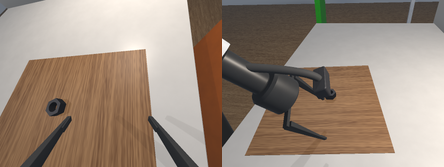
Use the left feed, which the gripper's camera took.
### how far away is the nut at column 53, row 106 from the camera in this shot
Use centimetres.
17.2 centimetres

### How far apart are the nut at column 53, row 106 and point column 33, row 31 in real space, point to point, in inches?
15.2 inches

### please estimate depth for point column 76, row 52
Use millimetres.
228 millimetres

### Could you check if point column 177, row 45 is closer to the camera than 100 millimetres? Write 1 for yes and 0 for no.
0

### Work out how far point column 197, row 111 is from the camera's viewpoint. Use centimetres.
12.1 centimetres

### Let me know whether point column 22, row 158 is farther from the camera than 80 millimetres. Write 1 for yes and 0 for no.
1

